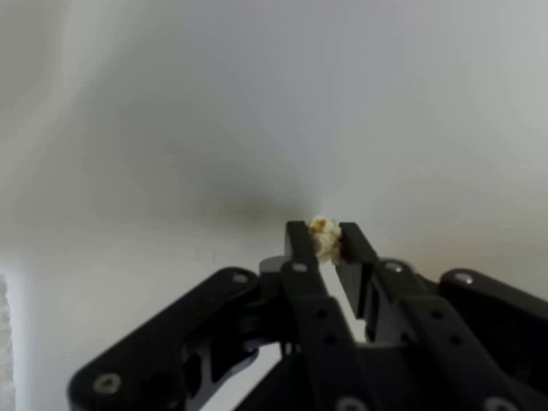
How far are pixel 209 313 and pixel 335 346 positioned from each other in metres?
0.033

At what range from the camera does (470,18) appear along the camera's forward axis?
15.7 cm

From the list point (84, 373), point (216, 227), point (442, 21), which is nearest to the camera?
point (84, 373)

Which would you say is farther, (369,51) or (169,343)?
(369,51)

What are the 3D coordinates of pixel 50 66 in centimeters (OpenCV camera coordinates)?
(-8.7, -5.4, 15.8)

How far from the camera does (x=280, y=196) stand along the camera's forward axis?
0.178 metres

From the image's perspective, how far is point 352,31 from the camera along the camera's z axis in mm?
157

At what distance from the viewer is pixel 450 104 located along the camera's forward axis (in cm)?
16.7

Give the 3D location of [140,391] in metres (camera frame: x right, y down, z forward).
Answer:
(-0.026, 0.037, 0.081)

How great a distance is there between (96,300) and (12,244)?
0.045 m

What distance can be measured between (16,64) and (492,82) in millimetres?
183

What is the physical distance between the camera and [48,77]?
159 mm

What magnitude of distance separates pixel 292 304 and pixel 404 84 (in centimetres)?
10.4

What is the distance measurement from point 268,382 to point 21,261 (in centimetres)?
15.2

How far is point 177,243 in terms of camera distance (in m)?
0.184

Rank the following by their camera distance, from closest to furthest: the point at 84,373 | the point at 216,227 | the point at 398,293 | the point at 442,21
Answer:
the point at 84,373
the point at 398,293
the point at 442,21
the point at 216,227

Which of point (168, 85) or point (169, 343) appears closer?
point (169, 343)

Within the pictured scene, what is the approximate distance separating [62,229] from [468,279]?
0.160 meters

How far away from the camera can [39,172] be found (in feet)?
0.563

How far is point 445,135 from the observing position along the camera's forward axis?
171 mm

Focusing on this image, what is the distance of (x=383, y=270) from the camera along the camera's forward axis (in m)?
0.129

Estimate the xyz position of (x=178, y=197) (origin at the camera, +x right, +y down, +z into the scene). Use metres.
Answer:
(-0.041, -0.003, 0.177)
